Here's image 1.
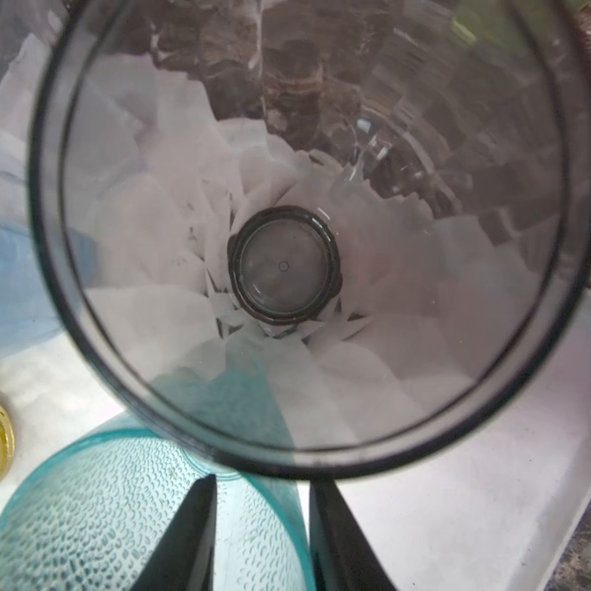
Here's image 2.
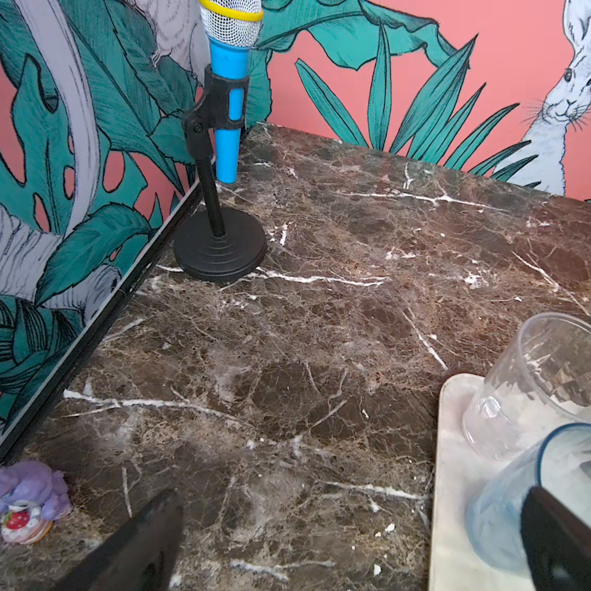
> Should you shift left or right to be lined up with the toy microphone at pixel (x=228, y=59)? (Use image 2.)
Left.
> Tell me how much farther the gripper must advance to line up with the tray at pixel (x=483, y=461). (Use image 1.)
6.6 cm.
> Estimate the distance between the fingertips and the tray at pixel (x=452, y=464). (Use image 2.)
28.1 cm.
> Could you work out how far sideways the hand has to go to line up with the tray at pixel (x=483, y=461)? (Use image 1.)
12.5 cm to the right.
